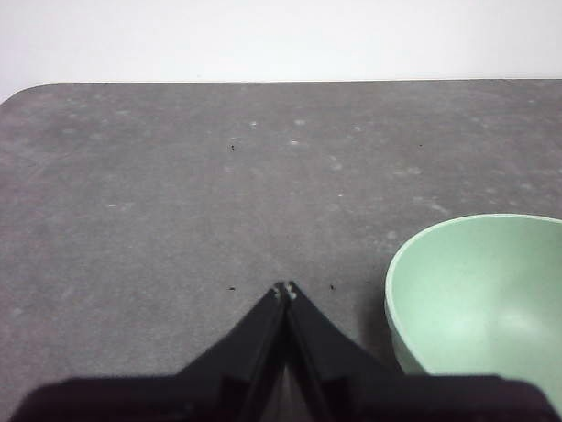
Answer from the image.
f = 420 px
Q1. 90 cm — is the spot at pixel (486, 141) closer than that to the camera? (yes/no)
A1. Yes

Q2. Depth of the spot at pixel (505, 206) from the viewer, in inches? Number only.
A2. 16.2

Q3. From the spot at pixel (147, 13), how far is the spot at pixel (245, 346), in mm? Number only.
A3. 735

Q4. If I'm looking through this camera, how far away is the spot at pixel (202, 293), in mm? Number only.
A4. 301

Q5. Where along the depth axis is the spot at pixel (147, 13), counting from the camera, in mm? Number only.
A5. 696

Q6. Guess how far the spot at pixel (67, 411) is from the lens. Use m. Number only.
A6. 0.053

